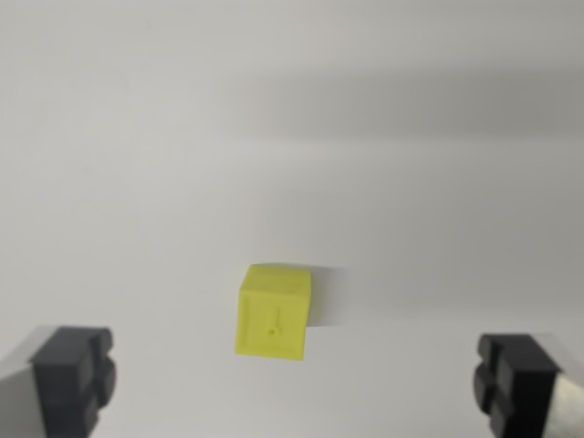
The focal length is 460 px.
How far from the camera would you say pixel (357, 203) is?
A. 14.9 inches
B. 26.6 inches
A
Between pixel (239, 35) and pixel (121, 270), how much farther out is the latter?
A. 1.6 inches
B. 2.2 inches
B
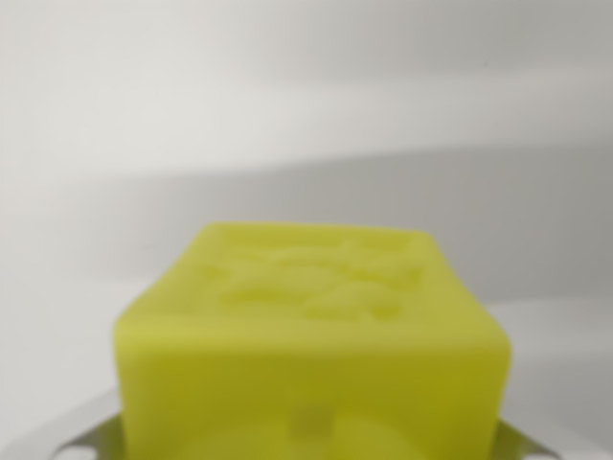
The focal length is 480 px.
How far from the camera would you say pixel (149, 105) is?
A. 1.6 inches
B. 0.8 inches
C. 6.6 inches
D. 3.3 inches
C
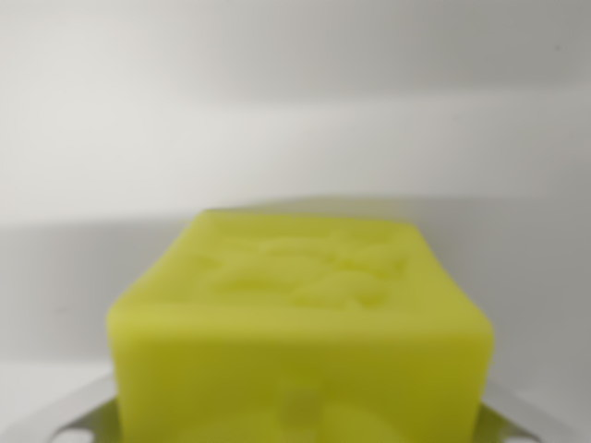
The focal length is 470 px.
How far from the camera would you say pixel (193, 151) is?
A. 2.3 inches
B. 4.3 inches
B
